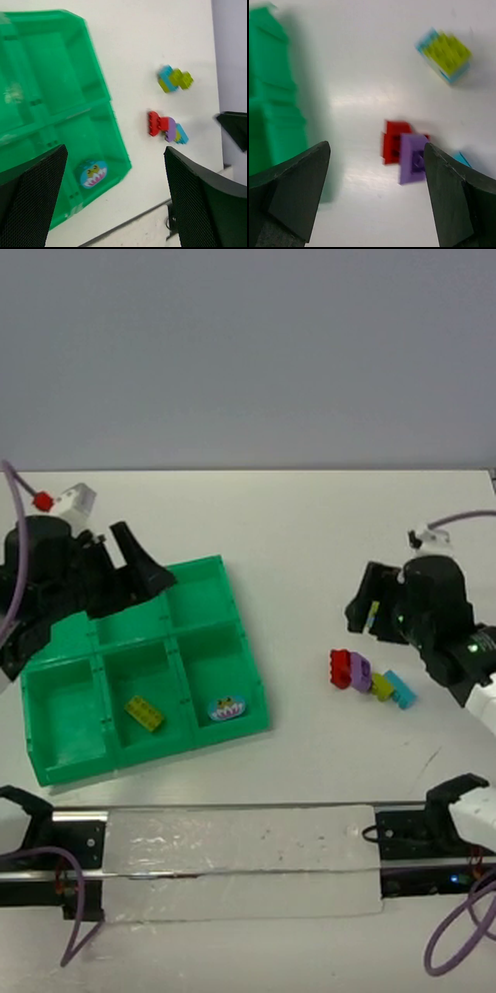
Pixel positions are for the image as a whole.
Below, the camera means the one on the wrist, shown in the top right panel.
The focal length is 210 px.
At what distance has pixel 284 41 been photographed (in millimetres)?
371

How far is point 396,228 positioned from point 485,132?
0.188 metres

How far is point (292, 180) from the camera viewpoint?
0.308 ft

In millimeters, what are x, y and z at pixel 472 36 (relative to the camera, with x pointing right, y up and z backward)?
(135, 117, -276)

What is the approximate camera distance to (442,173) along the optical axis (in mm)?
99

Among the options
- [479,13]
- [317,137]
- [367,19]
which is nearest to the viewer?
[479,13]

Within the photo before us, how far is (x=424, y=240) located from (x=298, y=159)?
26.6cm

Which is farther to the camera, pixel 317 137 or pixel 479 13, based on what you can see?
pixel 317 137

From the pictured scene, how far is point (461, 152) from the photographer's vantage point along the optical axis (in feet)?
0.925

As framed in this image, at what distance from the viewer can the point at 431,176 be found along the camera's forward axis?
0.122 m

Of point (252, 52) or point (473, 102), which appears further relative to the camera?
point (252, 52)

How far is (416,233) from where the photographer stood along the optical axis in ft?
0.998

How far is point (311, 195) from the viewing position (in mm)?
118

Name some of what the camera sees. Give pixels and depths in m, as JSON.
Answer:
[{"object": "red lego", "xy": [394, 141], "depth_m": 0.279}]

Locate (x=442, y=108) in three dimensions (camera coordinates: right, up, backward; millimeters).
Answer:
(98, 21, -291)

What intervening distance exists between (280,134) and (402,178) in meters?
0.182

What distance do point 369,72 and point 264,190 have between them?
277 millimetres

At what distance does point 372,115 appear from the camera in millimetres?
328
